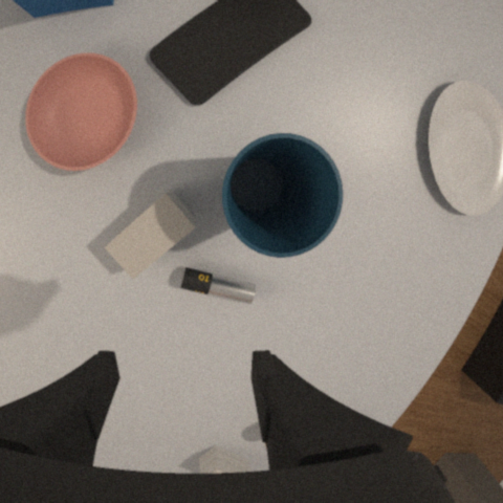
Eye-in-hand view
To center the block at [151, 235] on the tool axis, the gripper moves 3.9 cm to the left and 0.5 cm up.
To center the block at [222, 462] on the tool axis, the gripper moves 2.2 cm to the right and 29.8 cm down.
To center the plate at [469, 148] on the tool axis, the gripper moves 31.8 cm to the right and 10.2 cm up.
